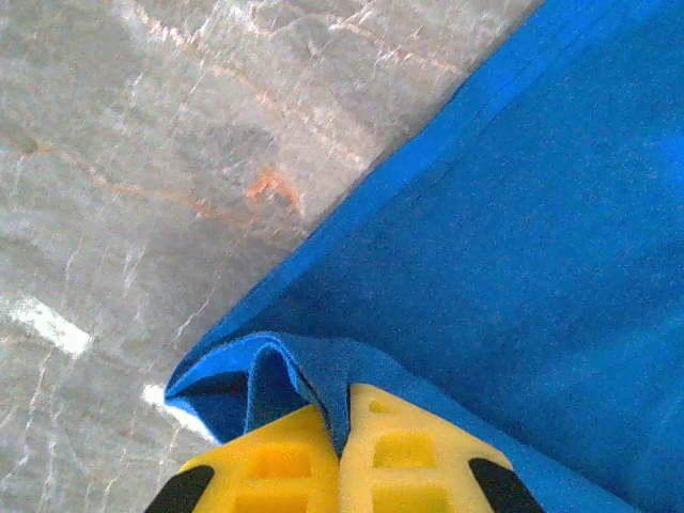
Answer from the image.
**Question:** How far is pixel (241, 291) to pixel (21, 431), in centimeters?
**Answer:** About 8.3 cm.

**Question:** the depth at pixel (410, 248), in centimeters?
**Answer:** About 15.1 cm.

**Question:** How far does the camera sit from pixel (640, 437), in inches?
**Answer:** About 7.6 in.

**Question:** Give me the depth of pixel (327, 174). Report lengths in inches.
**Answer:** About 5.5 in.

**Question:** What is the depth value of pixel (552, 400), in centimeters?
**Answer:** About 17.9 cm.

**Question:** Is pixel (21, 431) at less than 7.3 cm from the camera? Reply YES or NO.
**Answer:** NO.

